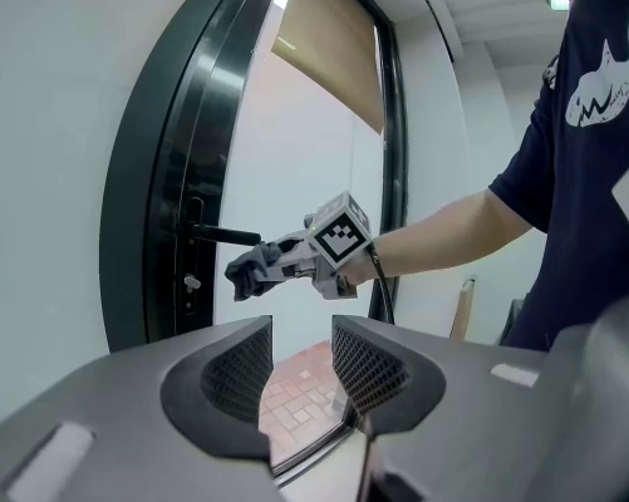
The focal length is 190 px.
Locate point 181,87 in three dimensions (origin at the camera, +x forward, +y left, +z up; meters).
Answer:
(0.192, 0.209, 0.258)

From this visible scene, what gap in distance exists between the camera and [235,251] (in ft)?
1.222

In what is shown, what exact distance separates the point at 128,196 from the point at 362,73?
893 mm

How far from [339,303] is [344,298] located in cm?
35.7

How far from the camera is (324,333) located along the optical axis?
630 mm

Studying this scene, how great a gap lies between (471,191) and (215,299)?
1.022 m

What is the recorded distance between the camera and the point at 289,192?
0.447 metres

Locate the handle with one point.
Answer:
(225,237)

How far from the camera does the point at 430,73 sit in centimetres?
69.1

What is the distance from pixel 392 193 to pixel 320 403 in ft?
4.707

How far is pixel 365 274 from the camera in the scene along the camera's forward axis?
0.981 feet

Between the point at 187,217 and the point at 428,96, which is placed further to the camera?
the point at 428,96

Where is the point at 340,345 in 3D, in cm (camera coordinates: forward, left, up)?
(10.9, -1.6, -5.7)

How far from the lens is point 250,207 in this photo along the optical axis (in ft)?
1.252

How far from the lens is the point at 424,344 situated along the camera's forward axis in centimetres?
7.3

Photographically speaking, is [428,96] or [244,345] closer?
[244,345]

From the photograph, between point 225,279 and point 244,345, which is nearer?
point 244,345

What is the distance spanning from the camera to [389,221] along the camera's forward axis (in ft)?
2.824
